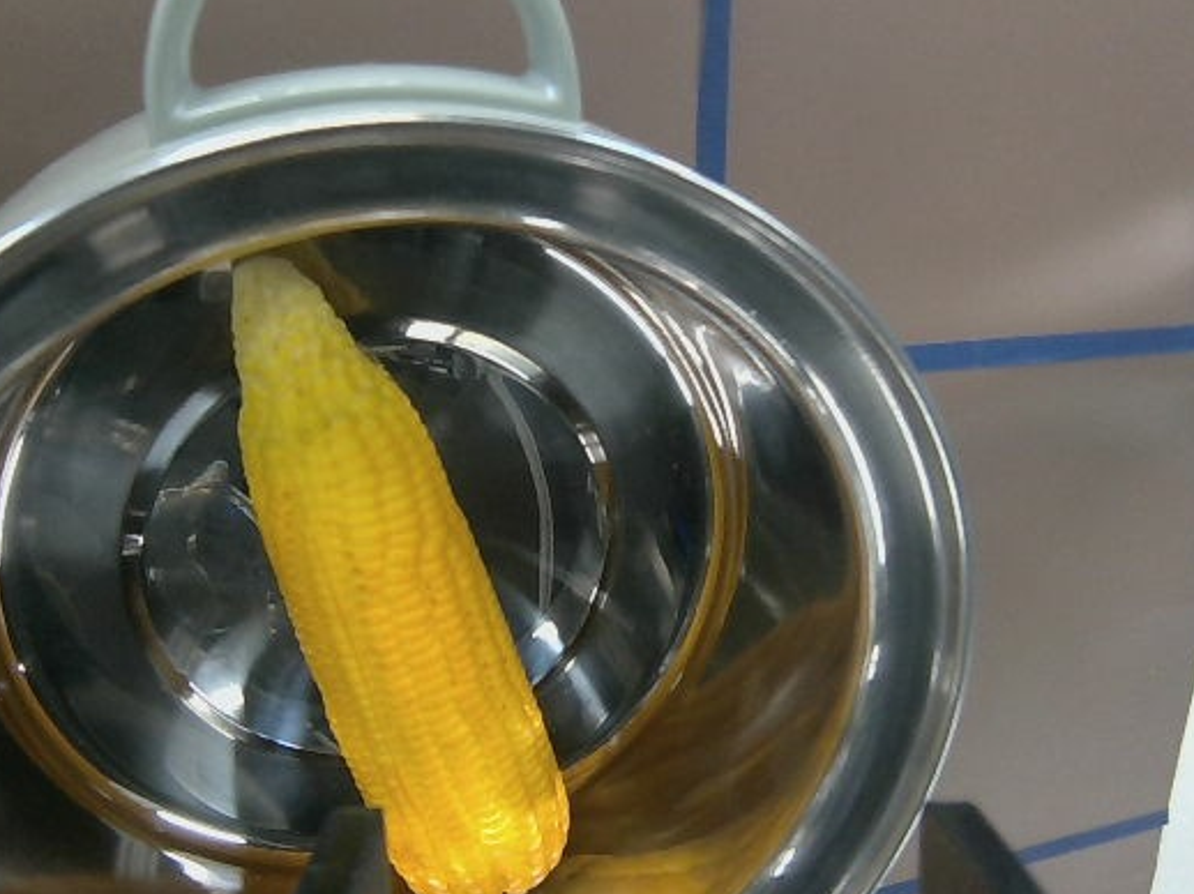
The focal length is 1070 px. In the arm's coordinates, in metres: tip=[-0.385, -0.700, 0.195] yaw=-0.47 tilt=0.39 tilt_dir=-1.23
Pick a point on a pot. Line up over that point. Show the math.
Pot: at (84, 777)
Where the gripper would land: (483, 540)
Error right in the image ≈ -0.102 m
Error up in the image ≈ -0.058 m
Image right, in the arm's axes = (cos(yaw), sin(yaw)) = (cos(-0.47), sin(-0.47)) = (0.892, -0.453)
Image up, in the arm's axes = (-sin(yaw), cos(yaw)) = (0.453, 0.892)
Move = error right × image right + error up × image up = -0.102 × (0.892, -0.453) + (-0.058) × (0.453, 0.892) = (-0.117, -0.006) m
Target = tip + move = (-0.385, -0.700) + (-0.117, -0.006) = (-0.502, -0.706) m
Length of the move = √((-0.117)² + (-0.006)²) = 0.117 m
Already lined up (within 0.02 m)? 0.117 ≥ 0.02, so no
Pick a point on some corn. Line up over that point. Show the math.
Corn: at (376, 563)
Where the gripper would land: (483, 540)
Error right in the image ≈ -0.027 m
Error up in the image ≈ 0.005 m (measured in the arm's xy plane; from this camera angle, the point appears below the landing spot)
Image right, in the arm's axes = (cos(yaw), sin(yaw)) = (cos(-0.47), sin(-0.47)) = (0.892, -0.453)
Image up, in the arm's axes = (-sin(yaw), cos(yaw)) = (0.453, 0.892)
Move = error right × image right + error up × image up = -0.027 × (0.892, -0.453) + 0.005 × (0.453, 0.892) = (-0.022, 0.017) m
Target = tip + move = (-0.385, -0.700) + (-0.022, 0.017) = (-0.407, -0.683) m
Length of the move = √((-0.022)² + 0.017²) = 0.028 m
Already lined up (within 0.02 m)? 0.028 ≥ 0.02, so no
